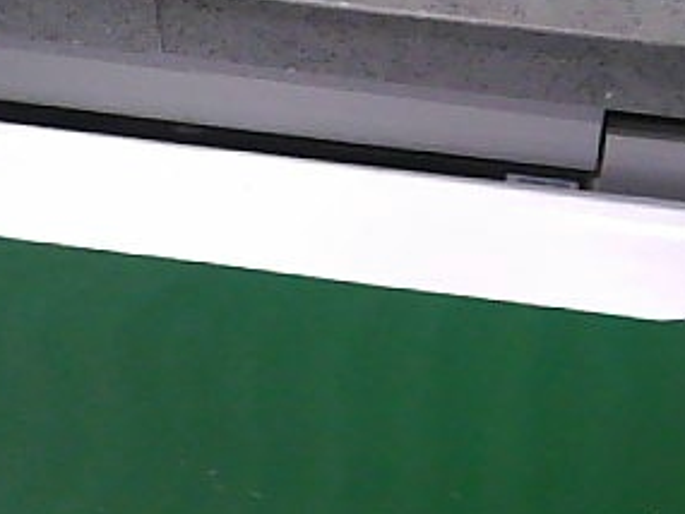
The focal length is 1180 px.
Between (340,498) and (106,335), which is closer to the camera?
(340,498)

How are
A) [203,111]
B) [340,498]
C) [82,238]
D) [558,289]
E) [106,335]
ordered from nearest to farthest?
1. [340,498]
2. [106,335]
3. [558,289]
4. [82,238]
5. [203,111]

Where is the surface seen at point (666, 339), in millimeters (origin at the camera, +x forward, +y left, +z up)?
(420, -117, -30)

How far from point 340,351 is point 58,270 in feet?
0.385

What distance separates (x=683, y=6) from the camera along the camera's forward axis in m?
0.572

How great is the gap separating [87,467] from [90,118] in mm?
325

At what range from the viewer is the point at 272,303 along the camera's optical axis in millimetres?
441

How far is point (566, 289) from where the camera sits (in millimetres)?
551

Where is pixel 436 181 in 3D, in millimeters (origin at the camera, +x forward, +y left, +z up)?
(625, -49, 40)

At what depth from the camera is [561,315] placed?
0.432 m

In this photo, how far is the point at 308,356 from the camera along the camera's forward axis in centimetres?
41.8

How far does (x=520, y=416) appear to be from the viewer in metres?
0.392

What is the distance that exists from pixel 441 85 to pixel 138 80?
163mm

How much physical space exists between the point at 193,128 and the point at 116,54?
56 mm

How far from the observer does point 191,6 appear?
596 mm

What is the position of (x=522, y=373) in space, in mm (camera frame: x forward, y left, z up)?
(409, -63, -41)

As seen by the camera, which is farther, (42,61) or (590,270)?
(42,61)

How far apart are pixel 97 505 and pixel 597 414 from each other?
0.165m

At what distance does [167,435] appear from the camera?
15.29 inches

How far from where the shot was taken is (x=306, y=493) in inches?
14.47

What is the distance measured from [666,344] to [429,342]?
0.086 metres

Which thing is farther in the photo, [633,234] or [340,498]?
[633,234]

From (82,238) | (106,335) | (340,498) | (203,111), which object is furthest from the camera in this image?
(203,111)
